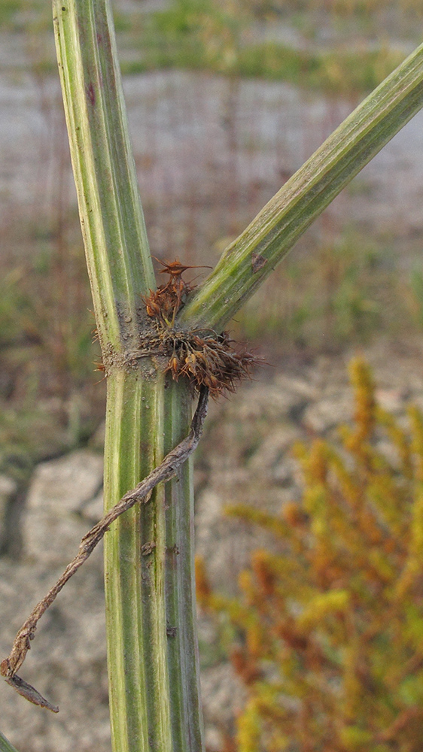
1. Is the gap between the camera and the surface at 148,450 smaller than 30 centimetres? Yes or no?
yes
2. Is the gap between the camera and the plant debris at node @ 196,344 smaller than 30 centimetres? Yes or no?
yes
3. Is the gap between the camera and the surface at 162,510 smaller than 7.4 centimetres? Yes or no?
no
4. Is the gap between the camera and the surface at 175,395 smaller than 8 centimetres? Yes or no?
no
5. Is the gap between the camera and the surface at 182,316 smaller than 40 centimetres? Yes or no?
yes
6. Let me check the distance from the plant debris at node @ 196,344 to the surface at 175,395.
approx 0.4 inches
